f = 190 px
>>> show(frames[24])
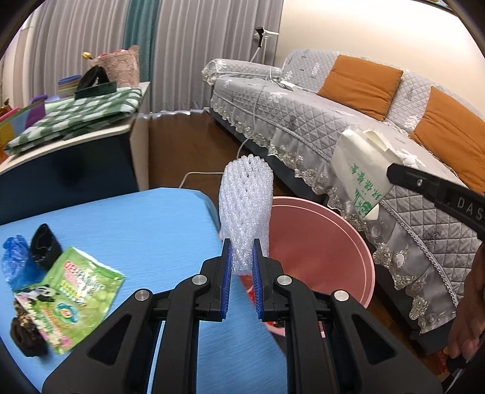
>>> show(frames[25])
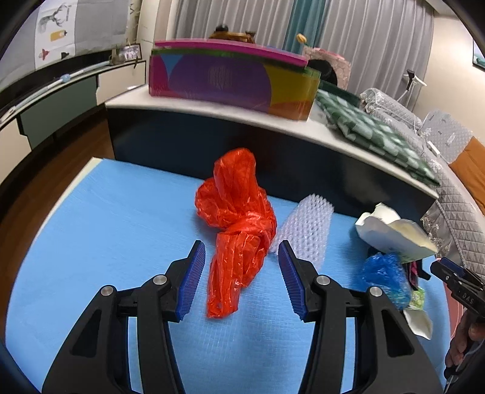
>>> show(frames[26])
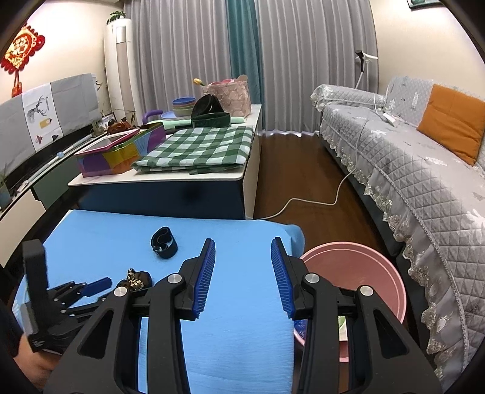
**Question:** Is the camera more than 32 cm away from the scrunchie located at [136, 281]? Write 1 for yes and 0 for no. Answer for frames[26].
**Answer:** 0

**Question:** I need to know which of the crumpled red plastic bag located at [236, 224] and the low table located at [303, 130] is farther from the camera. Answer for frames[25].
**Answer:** The low table, I'd say.

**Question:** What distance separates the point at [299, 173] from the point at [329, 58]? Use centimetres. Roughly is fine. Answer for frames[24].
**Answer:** About 115 cm, straight-line.

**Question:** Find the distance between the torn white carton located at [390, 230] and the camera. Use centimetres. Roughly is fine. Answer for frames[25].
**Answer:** It's 15 cm away.

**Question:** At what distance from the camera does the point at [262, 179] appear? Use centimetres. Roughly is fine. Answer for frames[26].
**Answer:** I'd say 114 cm.

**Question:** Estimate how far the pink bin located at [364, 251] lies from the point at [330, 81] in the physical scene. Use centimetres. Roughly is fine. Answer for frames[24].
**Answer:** I'd say 114 cm.

